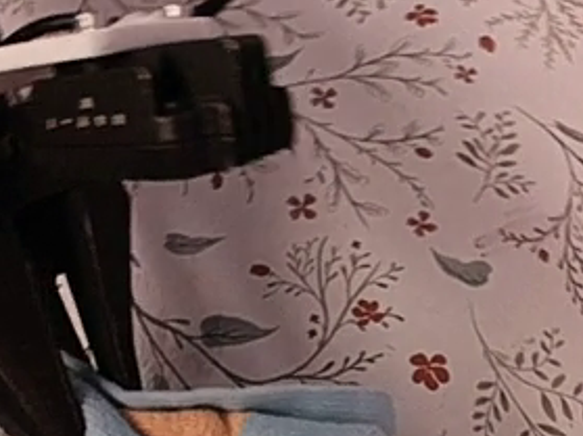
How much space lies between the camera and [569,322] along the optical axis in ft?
0.964

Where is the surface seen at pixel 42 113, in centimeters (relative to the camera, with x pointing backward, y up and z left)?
(-13.7, 2.1, 5.0)

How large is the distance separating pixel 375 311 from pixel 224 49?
19.6cm

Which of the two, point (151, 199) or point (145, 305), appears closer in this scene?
point (145, 305)

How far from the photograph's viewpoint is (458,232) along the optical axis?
315 mm

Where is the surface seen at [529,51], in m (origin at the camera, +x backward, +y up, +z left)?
(-0.365, 0.092, -0.128)

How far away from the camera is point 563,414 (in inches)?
10.82

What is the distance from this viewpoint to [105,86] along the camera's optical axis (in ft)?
0.411

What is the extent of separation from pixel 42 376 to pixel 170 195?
165mm

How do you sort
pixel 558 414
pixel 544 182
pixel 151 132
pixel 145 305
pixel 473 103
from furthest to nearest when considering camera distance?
pixel 473 103, pixel 544 182, pixel 145 305, pixel 558 414, pixel 151 132

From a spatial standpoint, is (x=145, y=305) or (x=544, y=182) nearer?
(x=145, y=305)

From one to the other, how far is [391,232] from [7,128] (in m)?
0.187

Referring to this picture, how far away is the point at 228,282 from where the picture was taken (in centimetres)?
30.7

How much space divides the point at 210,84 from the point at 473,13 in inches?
11.62

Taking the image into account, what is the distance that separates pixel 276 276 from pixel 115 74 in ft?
0.634

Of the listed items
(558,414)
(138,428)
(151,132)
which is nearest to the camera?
(151,132)

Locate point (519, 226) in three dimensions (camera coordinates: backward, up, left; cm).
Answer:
(-31.6, -0.4, -10.5)

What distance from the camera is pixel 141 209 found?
0.325 metres

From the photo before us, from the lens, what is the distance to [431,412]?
279 millimetres

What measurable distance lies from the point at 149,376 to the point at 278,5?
0.211 metres

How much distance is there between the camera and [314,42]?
369 mm

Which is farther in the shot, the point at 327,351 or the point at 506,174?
the point at 506,174

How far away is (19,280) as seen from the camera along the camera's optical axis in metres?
0.167
